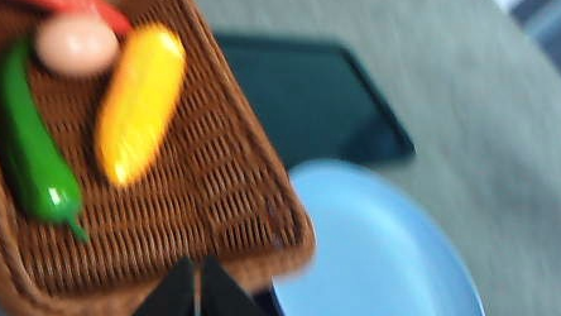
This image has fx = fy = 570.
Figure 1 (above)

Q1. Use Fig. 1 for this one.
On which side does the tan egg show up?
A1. left

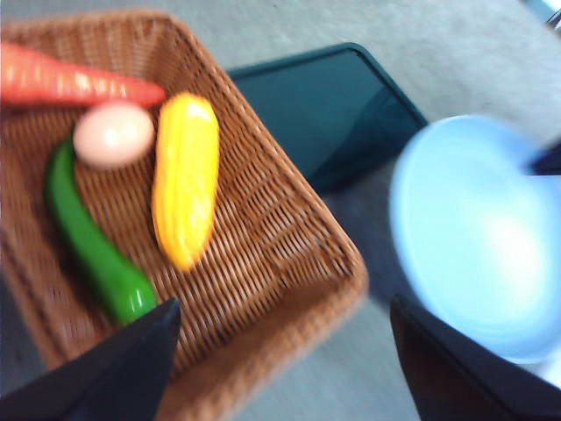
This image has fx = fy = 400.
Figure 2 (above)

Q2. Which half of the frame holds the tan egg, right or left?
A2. left

